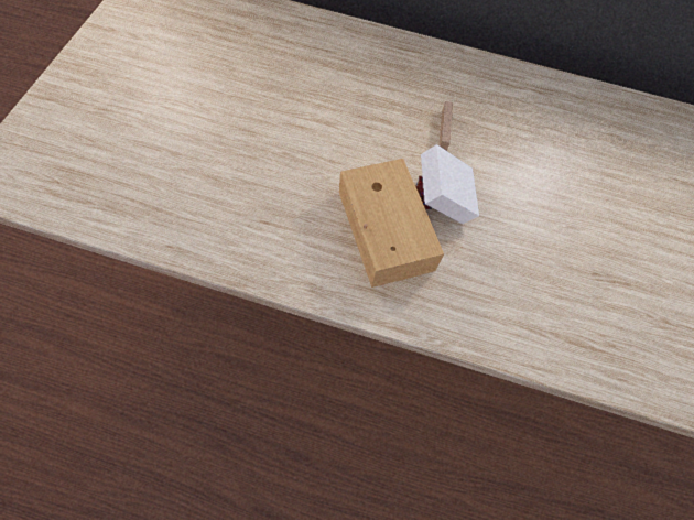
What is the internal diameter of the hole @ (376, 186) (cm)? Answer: 2.0
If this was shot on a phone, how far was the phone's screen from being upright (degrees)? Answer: 64
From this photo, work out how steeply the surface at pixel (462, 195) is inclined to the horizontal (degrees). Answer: 38
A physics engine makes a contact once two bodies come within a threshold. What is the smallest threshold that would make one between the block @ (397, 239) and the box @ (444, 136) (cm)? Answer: 11.7
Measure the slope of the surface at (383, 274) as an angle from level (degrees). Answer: 89
